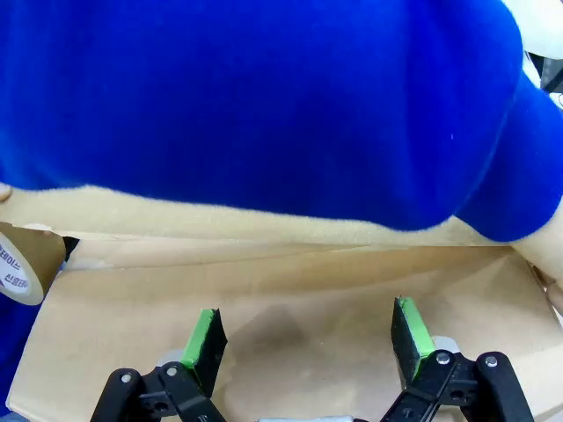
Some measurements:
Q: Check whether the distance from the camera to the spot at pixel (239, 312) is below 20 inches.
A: Yes.
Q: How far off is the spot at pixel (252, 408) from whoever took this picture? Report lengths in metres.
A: 0.216 metres.
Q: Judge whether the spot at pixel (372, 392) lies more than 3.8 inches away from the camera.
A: Yes.
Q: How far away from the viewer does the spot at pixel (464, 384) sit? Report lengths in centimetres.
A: 9.2 centimetres.
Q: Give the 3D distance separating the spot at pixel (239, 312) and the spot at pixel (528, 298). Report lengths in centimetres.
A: 28.0 centimetres.
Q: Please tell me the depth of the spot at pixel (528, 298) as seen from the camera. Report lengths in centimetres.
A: 23.1 centimetres.
